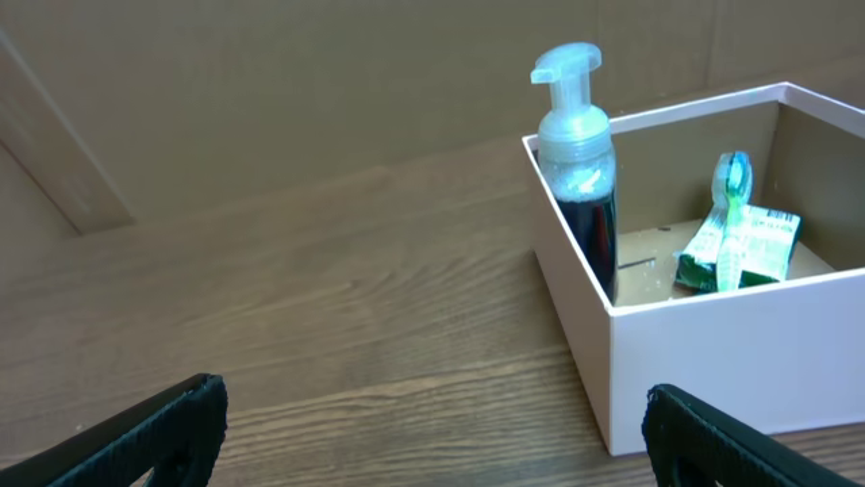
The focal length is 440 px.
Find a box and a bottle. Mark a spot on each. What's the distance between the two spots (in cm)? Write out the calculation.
Box: at (758, 346), depth: about 17.7 cm
Bottle: at (575, 141), depth: about 25.2 cm
Offset across the image: about 11.3 cm
Depth offset = 25.2 - 17.7 = 7.5 cm
Straight-line distance = sqrt(offset across the image^2 + depth offset^2) = sqrt(11.3^2 + 7.5^2) = 13.6 cm
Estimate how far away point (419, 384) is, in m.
0.29
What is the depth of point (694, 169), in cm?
33.2
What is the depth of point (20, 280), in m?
0.56
